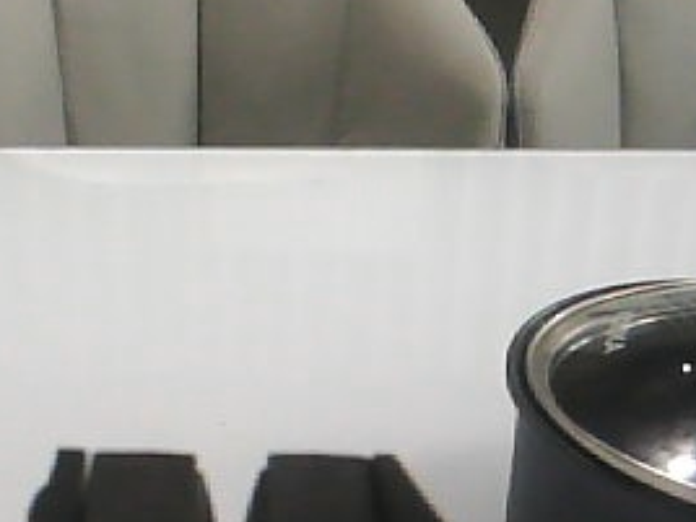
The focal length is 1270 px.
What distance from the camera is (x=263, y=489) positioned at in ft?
0.359

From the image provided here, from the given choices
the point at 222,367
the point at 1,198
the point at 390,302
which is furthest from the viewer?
the point at 1,198

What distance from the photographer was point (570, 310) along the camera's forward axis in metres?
0.434

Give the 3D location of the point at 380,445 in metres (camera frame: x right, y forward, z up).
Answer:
(0.013, 0.516, -0.074)

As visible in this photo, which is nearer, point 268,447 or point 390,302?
point 268,447

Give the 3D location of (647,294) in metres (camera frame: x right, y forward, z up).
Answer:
(0.102, 0.449, -0.011)

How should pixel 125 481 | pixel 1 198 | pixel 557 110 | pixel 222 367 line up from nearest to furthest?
pixel 125 481 → pixel 222 367 → pixel 1 198 → pixel 557 110

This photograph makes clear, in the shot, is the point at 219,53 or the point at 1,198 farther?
the point at 219,53

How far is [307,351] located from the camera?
59.2 cm

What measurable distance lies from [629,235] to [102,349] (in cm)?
33.0

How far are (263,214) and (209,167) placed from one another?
0.091 meters

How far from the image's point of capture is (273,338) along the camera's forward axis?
0.602 meters

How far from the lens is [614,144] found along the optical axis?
3.829 feet

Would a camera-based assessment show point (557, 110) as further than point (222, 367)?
Yes

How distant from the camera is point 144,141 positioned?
1.121m

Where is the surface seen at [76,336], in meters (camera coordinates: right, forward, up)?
(-0.128, 0.591, -0.036)

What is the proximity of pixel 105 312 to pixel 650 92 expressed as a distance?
2.324 feet

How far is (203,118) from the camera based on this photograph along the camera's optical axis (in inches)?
45.18

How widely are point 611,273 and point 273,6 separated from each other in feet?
1.724

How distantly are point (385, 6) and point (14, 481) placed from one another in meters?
0.710

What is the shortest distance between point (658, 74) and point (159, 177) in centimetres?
55.9

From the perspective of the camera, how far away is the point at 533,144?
109.1cm

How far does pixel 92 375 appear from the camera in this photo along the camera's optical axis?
1.828 ft
